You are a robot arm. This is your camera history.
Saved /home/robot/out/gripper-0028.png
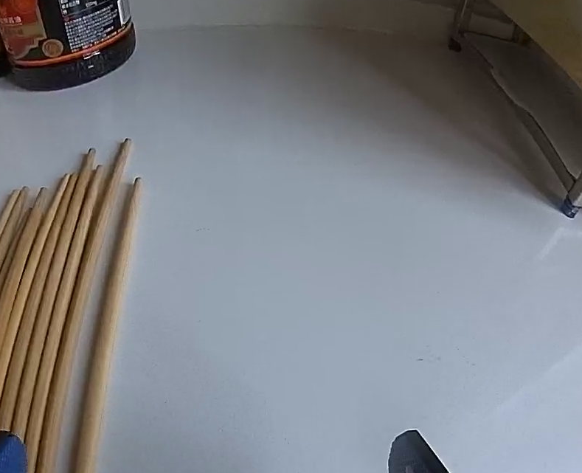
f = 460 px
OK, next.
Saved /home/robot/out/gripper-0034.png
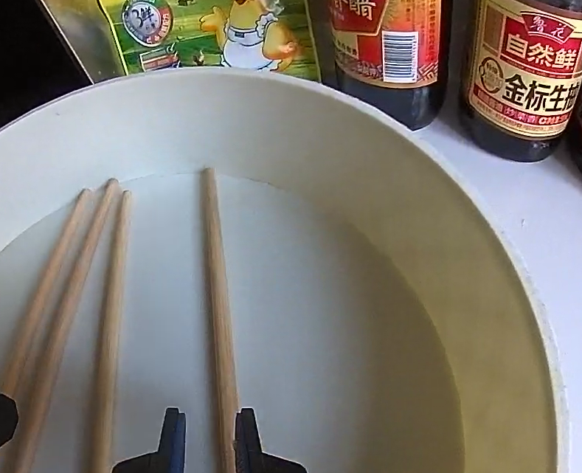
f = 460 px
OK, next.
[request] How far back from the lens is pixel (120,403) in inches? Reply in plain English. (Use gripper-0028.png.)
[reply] I'd estimate 6.1 in.
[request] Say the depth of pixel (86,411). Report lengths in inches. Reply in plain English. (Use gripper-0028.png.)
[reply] Close to 5.8 in.
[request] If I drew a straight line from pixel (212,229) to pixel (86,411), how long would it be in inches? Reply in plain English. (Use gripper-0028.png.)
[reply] Somewhere around 4.1 in.
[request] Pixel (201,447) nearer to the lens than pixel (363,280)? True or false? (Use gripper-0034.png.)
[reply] True
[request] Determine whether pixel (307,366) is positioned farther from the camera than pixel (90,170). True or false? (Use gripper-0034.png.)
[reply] False
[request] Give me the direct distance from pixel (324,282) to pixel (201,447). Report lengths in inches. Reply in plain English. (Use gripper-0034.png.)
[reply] About 3.1 in apart.
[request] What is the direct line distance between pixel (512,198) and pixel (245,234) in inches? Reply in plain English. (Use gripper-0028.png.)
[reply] Roughly 6.8 in.
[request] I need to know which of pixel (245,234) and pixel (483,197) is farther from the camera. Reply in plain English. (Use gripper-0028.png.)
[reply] It's pixel (483,197).
